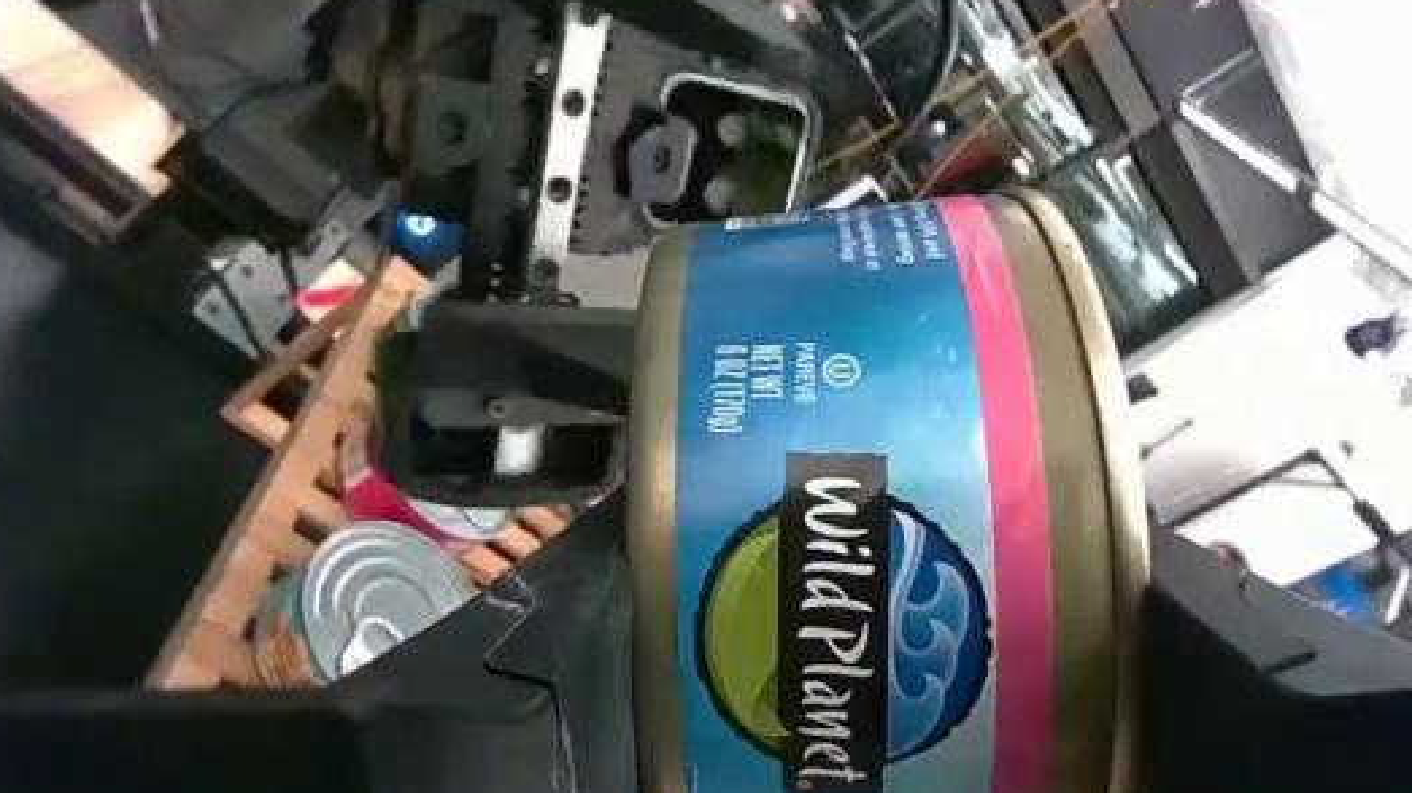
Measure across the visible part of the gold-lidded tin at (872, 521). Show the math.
Actual size ≈ 4.5 cm
Edge pixels: (633, 525), (1143, 518)
Size in the image = √((1143 - 633)² + (525 - 518)²) = 510 px
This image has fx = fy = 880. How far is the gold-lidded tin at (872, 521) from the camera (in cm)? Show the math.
Depth = focal length × actual size / size in the image = 880 × 4.5 / 510 = 7.8 cm
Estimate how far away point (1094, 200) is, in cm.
501.3
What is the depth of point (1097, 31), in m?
4.59
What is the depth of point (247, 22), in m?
1.96
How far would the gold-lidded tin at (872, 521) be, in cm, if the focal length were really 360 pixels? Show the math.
Depth = focal length × actual size / size in the image = 360 × 4.5 / 510 = 3.2 cm
